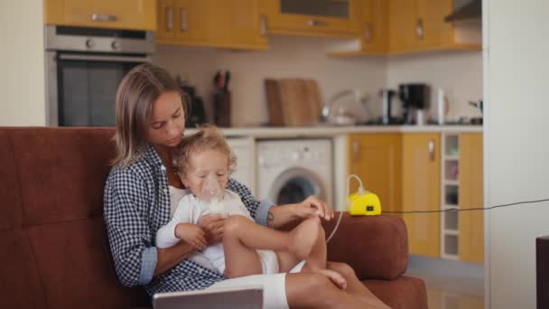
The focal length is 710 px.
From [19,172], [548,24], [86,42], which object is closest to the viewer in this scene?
[19,172]

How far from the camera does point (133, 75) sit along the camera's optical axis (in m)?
1.96

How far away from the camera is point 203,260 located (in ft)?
6.27

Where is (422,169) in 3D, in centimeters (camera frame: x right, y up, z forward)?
(96, -10, 462)

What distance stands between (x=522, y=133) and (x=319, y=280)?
144 centimetres

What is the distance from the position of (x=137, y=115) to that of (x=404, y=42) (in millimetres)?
3489

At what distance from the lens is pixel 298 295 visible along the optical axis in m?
1.63

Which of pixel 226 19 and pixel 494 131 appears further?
pixel 226 19

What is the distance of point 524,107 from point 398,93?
275 cm

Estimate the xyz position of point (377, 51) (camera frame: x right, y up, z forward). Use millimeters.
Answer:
(751, 744, 5168)

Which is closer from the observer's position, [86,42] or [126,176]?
[126,176]

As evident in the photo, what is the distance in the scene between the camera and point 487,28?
2824mm

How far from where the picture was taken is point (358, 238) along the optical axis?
6.88 ft

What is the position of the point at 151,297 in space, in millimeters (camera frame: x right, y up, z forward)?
(-336, -391, 1942)

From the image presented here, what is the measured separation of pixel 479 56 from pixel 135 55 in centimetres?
248

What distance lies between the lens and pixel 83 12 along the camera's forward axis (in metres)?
3.60

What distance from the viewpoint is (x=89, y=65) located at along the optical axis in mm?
3668

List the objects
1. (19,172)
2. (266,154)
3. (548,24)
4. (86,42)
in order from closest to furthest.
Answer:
(19,172)
(548,24)
(86,42)
(266,154)

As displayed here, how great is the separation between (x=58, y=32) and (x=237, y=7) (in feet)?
4.19

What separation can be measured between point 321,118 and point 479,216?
4.78 ft

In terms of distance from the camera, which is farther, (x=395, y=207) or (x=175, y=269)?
(x=395, y=207)

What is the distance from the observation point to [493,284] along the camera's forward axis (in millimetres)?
2857

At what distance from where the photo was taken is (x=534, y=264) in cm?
274
